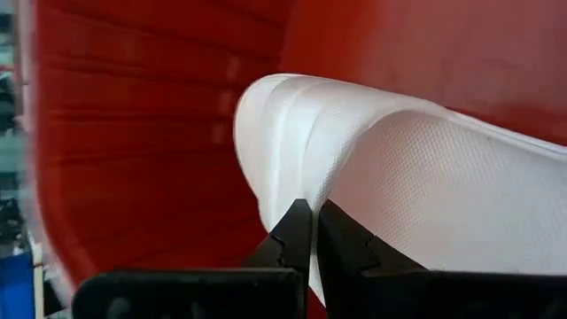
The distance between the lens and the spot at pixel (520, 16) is 178 mm.
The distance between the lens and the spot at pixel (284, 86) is 143 mm.
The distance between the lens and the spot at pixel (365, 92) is 114 mm.
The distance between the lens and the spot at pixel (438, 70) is 210 mm.
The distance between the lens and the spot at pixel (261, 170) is 145 mm.
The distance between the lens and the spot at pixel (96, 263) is 180 mm.
